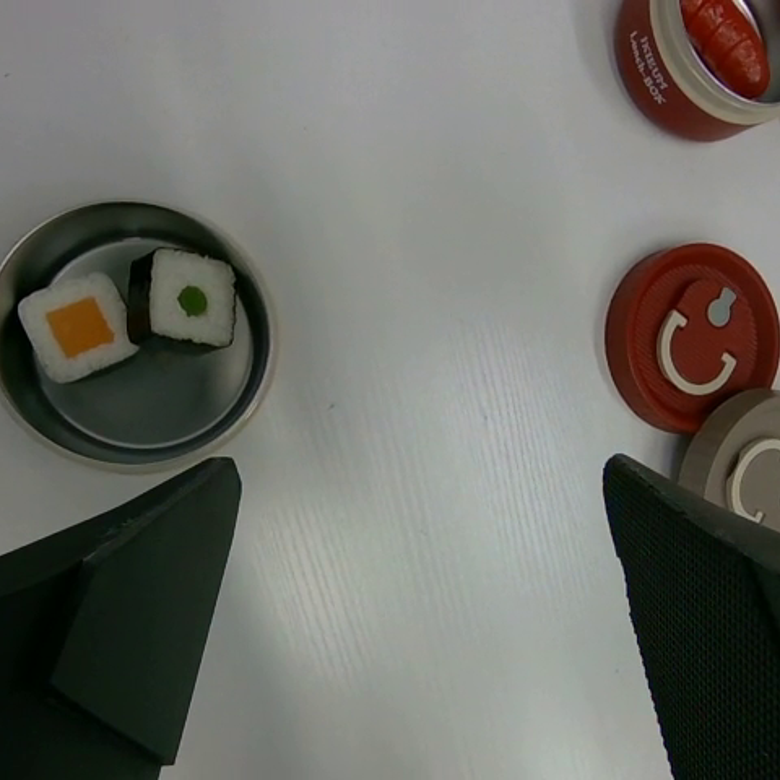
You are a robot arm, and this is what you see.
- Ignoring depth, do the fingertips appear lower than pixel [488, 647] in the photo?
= no
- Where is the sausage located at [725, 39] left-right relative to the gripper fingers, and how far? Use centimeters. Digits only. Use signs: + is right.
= 17.9
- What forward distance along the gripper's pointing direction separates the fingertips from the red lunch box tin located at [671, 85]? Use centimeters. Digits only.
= 27.7
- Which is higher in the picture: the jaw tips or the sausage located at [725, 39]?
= the sausage located at [725, 39]
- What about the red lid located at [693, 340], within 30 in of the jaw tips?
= yes
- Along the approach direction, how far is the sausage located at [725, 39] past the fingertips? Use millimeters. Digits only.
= 313
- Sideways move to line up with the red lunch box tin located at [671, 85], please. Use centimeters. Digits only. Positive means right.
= 14.2
